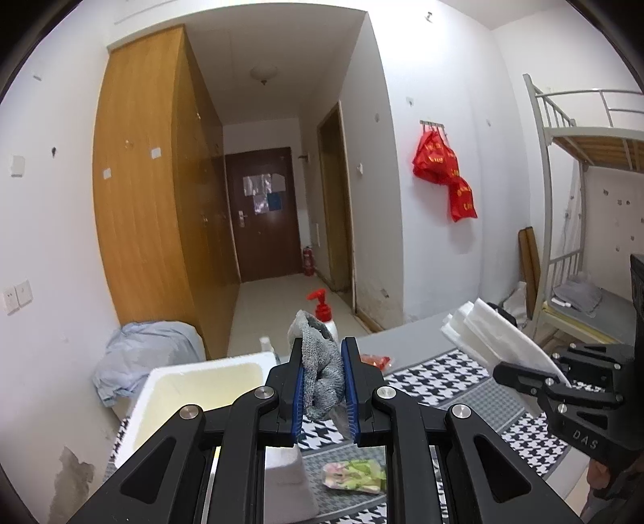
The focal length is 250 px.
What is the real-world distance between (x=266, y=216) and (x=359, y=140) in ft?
7.641

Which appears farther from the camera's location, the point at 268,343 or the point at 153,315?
the point at 153,315

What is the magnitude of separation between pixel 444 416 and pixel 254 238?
388.1 centimetres

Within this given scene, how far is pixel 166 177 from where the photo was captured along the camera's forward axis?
106.8cm

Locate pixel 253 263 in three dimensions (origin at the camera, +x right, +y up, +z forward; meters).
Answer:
(-1.117, 0.265, 3.811)

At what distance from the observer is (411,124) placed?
48.39 inches

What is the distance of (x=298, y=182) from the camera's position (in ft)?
11.998

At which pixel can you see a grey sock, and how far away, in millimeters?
(320,373), 106 millimeters

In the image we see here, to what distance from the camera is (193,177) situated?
5.001 feet

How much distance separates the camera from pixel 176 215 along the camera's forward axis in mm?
1147

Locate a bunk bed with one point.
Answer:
(584, 202)

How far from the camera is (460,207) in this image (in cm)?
136.8

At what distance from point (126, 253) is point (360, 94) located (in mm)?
1906

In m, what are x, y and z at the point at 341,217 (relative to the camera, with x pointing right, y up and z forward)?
(0.205, 0.735, 2.825)

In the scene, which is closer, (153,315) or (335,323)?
(153,315)

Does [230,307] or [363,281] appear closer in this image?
[363,281]

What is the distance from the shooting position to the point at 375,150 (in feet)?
4.855

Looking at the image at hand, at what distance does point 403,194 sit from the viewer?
1.338 meters

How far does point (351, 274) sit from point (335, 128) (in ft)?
5.429

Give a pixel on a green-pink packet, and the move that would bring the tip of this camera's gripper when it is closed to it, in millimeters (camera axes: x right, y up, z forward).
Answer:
(354, 476), offset (39, -210, 106)

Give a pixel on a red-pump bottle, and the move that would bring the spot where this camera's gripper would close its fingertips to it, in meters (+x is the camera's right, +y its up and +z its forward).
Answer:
(324, 312), offset (0.001, -0.019, 0.271)
